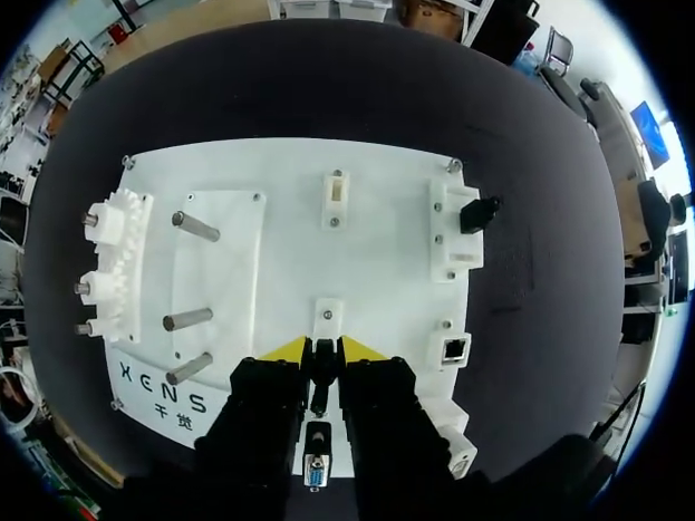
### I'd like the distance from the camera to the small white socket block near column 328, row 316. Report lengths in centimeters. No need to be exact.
14 centimeters

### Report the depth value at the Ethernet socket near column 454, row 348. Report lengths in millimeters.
124 millimeters

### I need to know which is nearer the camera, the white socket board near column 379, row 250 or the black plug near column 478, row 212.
the black plug

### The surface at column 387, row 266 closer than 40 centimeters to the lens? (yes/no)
yes

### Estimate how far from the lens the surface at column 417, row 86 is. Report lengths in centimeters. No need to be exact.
17 centimeters

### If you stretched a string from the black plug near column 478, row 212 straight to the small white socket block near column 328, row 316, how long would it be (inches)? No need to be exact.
4 inches

